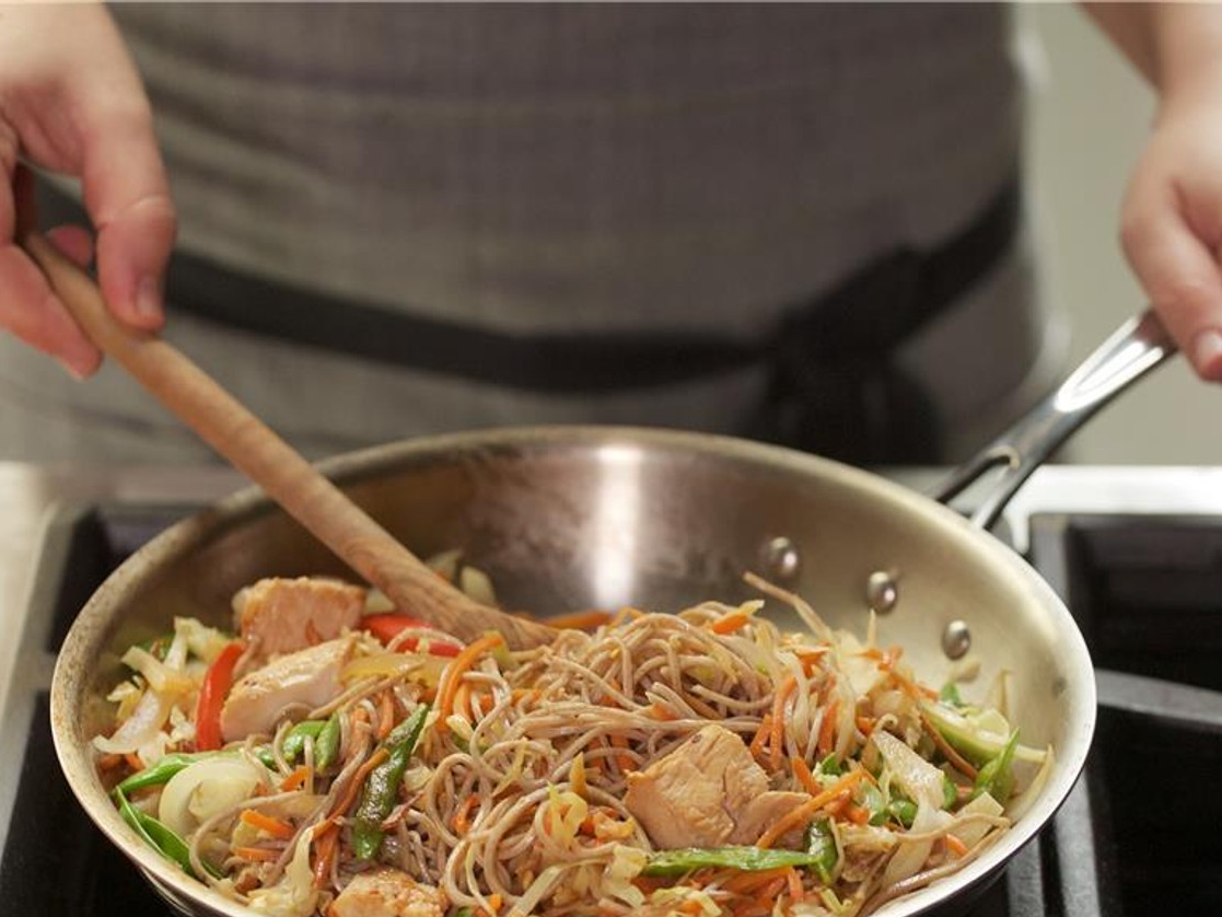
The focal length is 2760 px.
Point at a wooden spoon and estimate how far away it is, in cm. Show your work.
Pixel: (278, 464)
Edges: (24, 242), (537, 645)
Span in the image = √((537 - 24)² + (645 - 242)²) = 652 px
Physical span ≈ 18.2 cm
Distance = focal length × physical span / span in the image = 2760 × 18.2 / 652 = 77.0 cm
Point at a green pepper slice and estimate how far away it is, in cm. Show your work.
Pixel: (746, 856)
Edges: (643, 867), (839, 849)
Span in the image = √((839 - 643)² + (867 - 849)²) = 197 px
Physical span ≈ 4.8 cm
Distance = focal length × physical span / span in the image = 2760 × 4.8 / 197 = 67.2 cm
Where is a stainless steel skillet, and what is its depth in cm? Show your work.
Pixel: (629, 555)
Edges: (67, 779), (1037, 579)
Span in the image = √((1037 - 67)² + (779 - 579)²) = 990 px
Physical span ≈ 28.1 cm
Distance = focal length × physical span / span in the image = 2760 × 28.1 / 990 = 78.3 cm
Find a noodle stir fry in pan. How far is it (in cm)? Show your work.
Pixel: (557, 776)
Edges: (103, 761), (1034, 791)
Span in the image = √((1034 - 103)² + (791 - 761)²) = 931 px
Physical span ≈ 23.8 cm
Distance = focal length × physical span / span in the image = 2760 × 23.8 / 931 = 70.6 cm
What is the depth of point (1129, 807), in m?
0.79
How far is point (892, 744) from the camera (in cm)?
72.4
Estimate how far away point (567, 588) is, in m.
0.83
